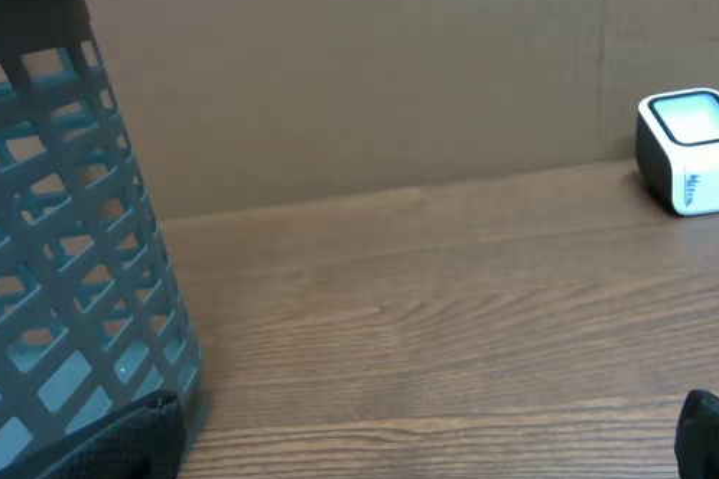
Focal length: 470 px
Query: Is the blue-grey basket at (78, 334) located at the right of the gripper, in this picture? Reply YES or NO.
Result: NO
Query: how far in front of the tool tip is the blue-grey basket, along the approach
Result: 9.7 cm
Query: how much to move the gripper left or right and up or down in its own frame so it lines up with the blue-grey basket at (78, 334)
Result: left by 15.1 cm, down by 5.1 cm
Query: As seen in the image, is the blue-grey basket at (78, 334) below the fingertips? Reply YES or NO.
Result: NO
